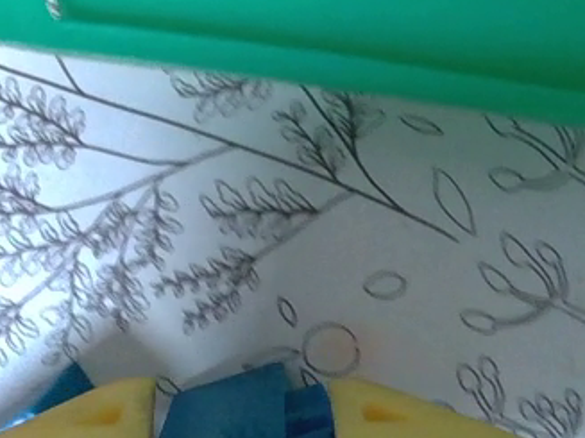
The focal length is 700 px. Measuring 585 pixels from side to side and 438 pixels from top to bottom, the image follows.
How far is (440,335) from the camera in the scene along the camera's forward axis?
11.7 cm

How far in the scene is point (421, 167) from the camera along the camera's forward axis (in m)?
0.113

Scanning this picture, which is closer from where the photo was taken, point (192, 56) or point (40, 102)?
point (192, 56)

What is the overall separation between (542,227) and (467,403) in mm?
31

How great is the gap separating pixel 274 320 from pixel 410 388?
24 millimetres

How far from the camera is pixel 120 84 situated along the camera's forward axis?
0.111m

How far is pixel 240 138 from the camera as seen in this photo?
0.112 metres

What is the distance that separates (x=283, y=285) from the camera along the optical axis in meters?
0.116

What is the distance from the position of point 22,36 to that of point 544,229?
0.083 meters

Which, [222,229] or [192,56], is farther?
[222,229]

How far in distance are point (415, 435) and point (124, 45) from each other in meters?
0.054

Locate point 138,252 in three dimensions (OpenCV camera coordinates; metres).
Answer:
(-0.026, 0.006, 0.116)

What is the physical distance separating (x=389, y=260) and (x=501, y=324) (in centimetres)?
2.0

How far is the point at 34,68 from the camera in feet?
0.364

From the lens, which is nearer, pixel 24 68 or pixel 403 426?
pixel 403 426

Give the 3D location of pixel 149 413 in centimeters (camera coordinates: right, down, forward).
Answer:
(-1.7, 2.3, 8.4)

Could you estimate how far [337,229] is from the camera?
0.375ft

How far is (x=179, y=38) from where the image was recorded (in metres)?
0.076

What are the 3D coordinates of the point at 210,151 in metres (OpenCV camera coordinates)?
(-0.013, -0.011, 0.113)

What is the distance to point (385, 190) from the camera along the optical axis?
11.3cm

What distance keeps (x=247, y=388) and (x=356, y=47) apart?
2.19 inches
